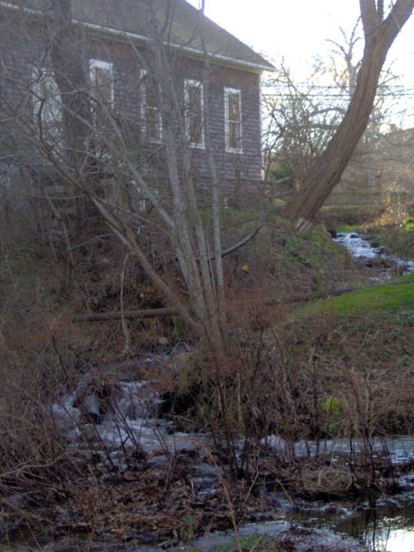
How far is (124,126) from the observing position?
13.1m

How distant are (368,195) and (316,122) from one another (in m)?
4.18

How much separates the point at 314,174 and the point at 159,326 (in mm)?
9301

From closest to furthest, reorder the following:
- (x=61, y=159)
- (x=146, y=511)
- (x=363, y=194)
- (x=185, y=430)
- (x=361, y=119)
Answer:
(x=146, y=511) → (x=185, y=430) → (x=61, y=159) → (x=361, y=119) → (x=363, y=194)

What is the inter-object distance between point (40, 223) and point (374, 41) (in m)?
8.79

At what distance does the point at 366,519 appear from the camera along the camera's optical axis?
670 centimetres

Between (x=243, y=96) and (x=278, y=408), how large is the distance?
10036 mm

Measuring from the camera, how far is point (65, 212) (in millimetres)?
15570

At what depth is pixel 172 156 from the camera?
35.6ft

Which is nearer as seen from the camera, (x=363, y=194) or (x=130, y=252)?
(x=130, y=252)

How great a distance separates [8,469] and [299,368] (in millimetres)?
3701

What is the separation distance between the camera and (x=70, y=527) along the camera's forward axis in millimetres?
6742

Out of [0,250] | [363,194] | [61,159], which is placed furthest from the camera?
[363,194]

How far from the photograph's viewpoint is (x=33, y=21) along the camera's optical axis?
14.0 meters

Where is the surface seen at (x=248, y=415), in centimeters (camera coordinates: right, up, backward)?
(39, -131, -759)

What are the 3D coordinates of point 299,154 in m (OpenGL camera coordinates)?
(2.65, 3.48, -23.14)

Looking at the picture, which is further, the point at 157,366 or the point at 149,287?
the point at 149,287

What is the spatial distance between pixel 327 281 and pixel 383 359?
19.1ft

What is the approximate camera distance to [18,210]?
15.3 meters

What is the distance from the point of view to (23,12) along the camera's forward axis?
541 inches

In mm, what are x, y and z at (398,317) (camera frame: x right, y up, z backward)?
(2992, -642, -12586)

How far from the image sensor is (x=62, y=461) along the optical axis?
7.30 metres
